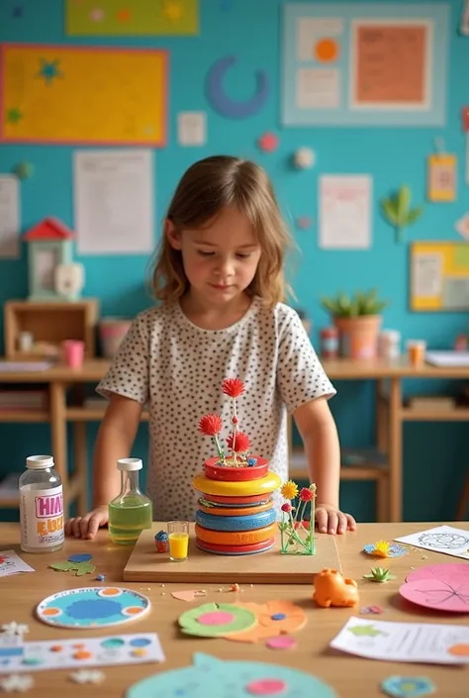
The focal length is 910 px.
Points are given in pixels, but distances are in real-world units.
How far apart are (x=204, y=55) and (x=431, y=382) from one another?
142cm

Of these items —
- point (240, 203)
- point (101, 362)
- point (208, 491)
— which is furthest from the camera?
point (101, 362)

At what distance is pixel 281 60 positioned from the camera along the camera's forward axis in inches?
125

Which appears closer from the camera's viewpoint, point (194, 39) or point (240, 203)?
point (240, 203)

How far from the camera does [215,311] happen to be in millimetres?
1775

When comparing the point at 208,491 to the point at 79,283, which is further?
the point at 79,283

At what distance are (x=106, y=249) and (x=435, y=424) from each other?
1.36 metres

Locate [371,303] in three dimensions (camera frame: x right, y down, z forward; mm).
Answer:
(468, -155, 3105)

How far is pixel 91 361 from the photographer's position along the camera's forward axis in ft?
10.3

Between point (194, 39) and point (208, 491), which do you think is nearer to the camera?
point (208, 491)

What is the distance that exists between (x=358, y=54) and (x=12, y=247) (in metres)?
1.40

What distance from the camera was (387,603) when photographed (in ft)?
3.68

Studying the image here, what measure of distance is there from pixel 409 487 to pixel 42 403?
1.38m

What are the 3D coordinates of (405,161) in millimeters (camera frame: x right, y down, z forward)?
(607, -665, 3234)

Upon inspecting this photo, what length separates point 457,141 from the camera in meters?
3.22

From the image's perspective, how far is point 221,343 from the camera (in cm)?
174

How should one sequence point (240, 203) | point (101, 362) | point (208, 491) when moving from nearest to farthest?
1. point (208, 491)
2. point (240, 203)
3. point (101, 362)

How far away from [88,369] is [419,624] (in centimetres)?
200

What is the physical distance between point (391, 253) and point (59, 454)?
4.46 feet

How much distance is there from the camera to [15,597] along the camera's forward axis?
3.78 feet

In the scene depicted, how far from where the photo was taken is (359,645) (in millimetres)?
997

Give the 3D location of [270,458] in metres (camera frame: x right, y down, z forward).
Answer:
(0.07, 0.21, 1.75)

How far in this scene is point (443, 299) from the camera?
3.28 m
